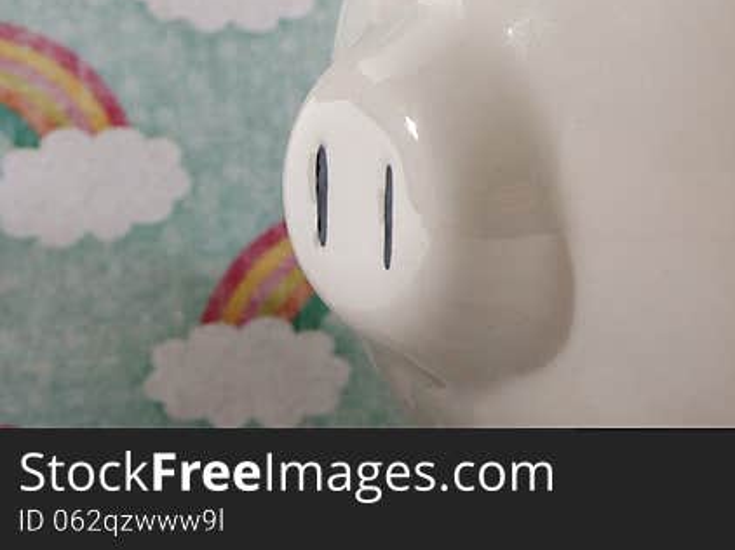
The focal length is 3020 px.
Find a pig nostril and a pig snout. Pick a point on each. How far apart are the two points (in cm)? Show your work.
Pig nostril: pixel (387, 214), depth: about 39.3 cm
Pig snout: pixel (429, 204), depth: about 38.5 cm
Offset in the image plane: about 0.7 cm
Depth offset = 39.3 - 38.5 = 0.8 cm
Distance = sqrt(offset in the image plane^2 + depth offset^2) = sqrt(0.7^2 + 0.8^2) = 1.1 cm
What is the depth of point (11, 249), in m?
0.550
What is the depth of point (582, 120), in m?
0.384
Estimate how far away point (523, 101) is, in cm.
38.9
